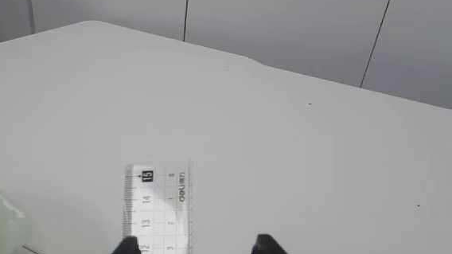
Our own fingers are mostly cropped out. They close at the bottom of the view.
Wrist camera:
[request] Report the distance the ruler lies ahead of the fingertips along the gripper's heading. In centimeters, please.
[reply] Moving straight along its axis, the tool tip reaches the level of the ruler after 4.1 cm.
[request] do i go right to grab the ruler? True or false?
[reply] False.
